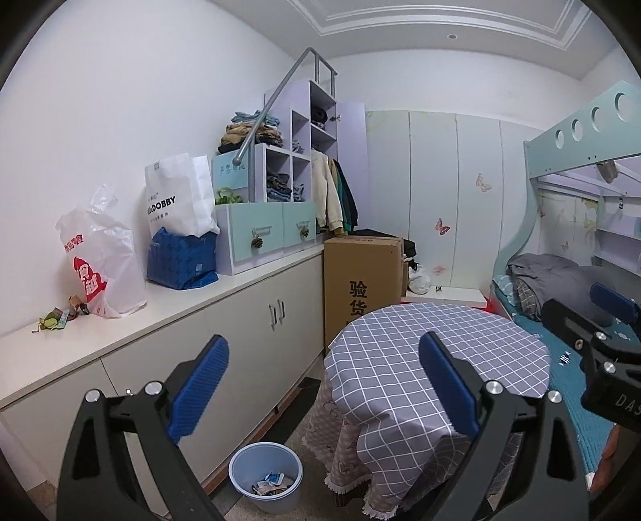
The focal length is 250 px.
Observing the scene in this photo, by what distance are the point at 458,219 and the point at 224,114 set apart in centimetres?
182.2

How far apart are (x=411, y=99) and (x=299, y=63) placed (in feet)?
3.235

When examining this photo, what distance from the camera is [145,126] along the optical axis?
75.3cm

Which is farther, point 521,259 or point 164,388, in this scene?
point 521,259

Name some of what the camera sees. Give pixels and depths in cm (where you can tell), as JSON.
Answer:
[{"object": "matt cardboard box", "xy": [361, 281], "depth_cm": 140.4}, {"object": "smooth blue plastic bin", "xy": [265, 477]}, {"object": "crinkled thin plastic bag", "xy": [100, 257]}]

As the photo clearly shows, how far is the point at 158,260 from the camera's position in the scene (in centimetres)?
80.2

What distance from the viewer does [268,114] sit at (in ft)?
4.058

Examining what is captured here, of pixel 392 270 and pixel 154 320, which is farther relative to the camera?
pixel 392 270

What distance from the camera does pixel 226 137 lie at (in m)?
1.133

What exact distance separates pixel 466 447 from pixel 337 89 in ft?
8.112

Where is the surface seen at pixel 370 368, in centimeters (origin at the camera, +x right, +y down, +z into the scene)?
(10.1, 21.1, 48.3)

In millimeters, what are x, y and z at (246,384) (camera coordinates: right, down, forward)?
(-312, 478, 899)

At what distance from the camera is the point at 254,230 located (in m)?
1.043

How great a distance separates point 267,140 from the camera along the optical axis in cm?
109.6

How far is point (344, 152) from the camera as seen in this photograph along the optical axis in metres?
1.862

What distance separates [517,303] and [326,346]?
4.427ft

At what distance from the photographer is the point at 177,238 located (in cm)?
76.2

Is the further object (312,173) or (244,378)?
(312,173)
